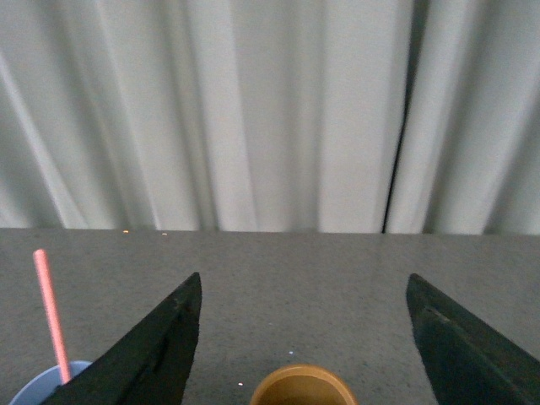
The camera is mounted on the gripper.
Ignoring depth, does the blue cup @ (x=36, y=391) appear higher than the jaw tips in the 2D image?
no

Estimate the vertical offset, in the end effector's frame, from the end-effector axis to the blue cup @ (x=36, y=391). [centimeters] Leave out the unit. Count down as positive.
21.8

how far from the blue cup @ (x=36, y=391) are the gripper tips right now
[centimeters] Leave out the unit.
32.0

